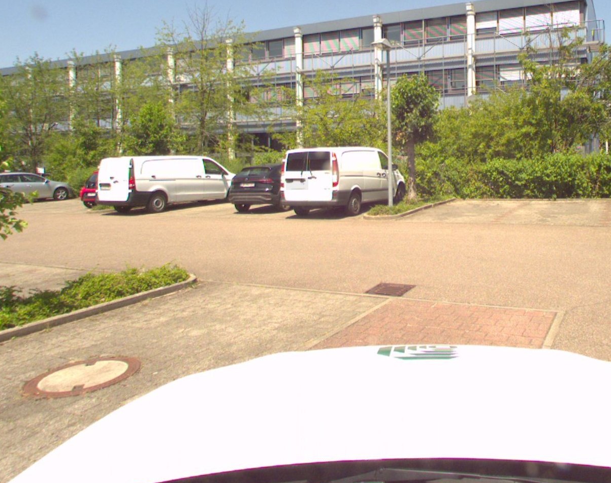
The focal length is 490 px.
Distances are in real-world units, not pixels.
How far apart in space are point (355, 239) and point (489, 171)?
26.0 ft

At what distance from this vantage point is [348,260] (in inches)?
314

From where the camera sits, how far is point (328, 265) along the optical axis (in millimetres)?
7859

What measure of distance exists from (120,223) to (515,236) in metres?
11.3

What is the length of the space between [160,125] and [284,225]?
1001 centimetres

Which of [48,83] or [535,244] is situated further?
[48,83]

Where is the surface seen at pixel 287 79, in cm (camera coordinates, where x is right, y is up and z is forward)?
(-118, 1094, 3368)

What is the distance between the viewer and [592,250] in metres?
7.11

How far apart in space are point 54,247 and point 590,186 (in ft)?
46.4

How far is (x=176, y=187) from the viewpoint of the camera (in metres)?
18.1

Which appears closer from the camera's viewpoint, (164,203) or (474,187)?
(474,187)

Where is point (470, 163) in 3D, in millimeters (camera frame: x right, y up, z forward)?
(5721, 2601, 16227)

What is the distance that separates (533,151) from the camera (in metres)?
15.4

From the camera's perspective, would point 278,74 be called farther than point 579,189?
Yes

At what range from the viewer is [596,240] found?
775 cm

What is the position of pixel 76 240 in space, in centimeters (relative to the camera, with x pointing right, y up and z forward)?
(-499, 13, 1269)

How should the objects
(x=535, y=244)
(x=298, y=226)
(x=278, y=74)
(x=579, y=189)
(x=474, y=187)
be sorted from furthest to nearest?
(x=278, y=74), (x=474, y=187), (x=579, y=189), (x=298, y=226), (x=535, y=244)

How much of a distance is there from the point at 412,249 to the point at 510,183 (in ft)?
28.5

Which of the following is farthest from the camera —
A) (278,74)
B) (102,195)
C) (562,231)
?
(278,74)

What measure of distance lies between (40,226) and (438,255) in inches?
499

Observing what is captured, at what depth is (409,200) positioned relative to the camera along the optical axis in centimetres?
1423

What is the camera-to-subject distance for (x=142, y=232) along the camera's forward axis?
13.3m

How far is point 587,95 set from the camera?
1627 cm
